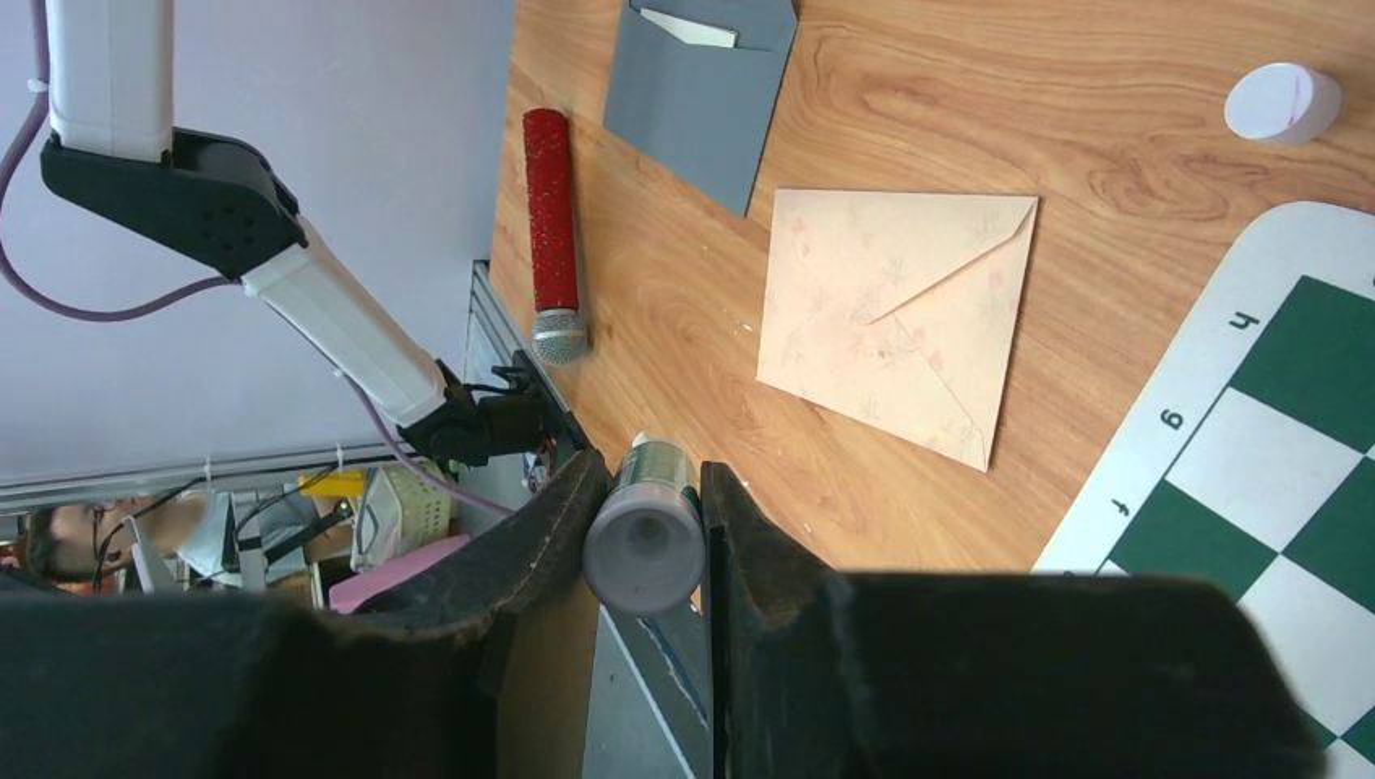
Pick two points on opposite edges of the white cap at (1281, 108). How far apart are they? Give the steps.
Physical span ≈ 2.0 cm
Edge pixels: (1277, 141), (1288, 64)
Apparent span = √((1288 - 1277)² + (141 - 64)²) = 78 px
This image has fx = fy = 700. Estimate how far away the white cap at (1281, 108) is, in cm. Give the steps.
Distance = focal length · physical span / apparent span = 700 · 2.0 / 78 = 17.9 cm
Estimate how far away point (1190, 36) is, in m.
0.219
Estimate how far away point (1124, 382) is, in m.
0.243
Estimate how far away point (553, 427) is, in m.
0.711
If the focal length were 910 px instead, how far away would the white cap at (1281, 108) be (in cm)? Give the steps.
Distance = focal length · physical span / apparent span = 910 · 2.0 / 78 = 23.3 cm
